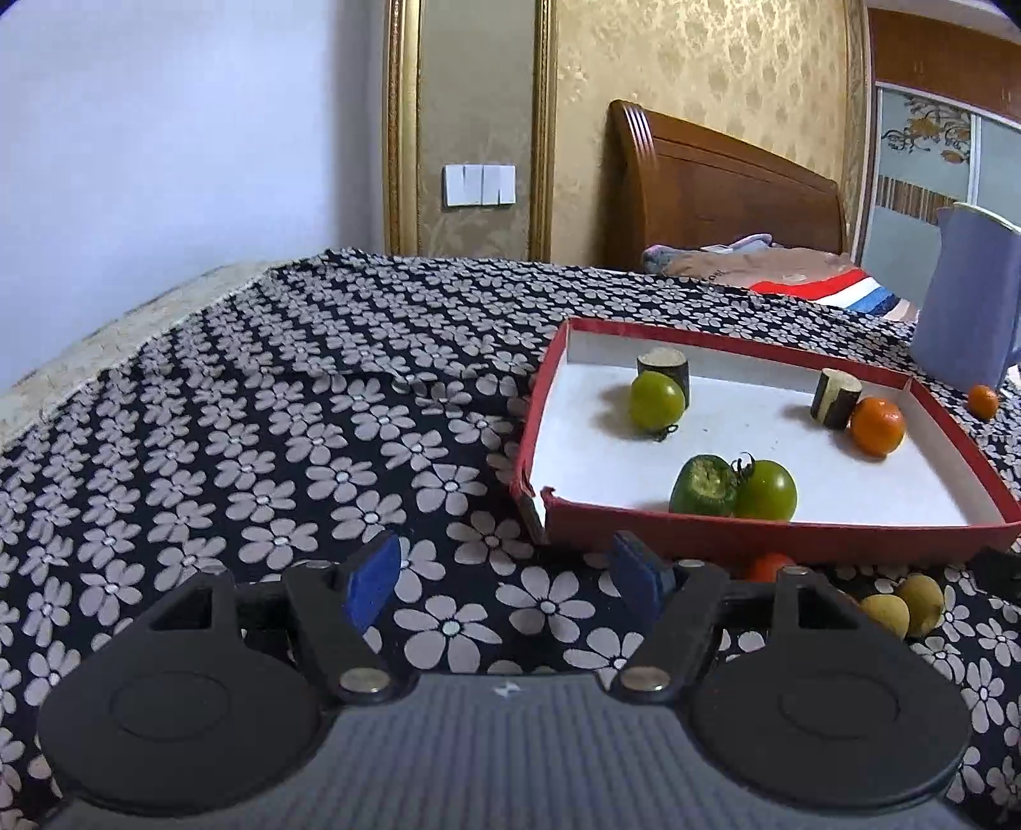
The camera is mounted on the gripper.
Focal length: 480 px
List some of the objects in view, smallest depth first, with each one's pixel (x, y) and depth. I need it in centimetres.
1. small yellow-green fruit: [891, 611]; 13.9 cm
2. red tomato: [765, 568]; 17.0 cm
3. green tomato: [767, 491]; 19.2 cm
4. cucumber piece: [706, 484]; 19.9 cm
5. red and white box: [583, 475]; 24.4 cm
6. orange fruit: [877, 427]; 24.9 cm
7. green tomato: [656, 402]; 26.6 cm
8. eggplant piece: [838, 392]; 27.3 cm
9. eggplant piece: [672, 362]; 28.5 cm
10. white light switch: [454, 188]; 91.3 cm
11. white light switch: [473, 173]; 92.1 cm
12. white light switch: [491, 176]; 94.7 cm
13. white light switch: [507, 173]; 96.5 cm
14. wooden headboard: [681, 184]; 118.9 cm

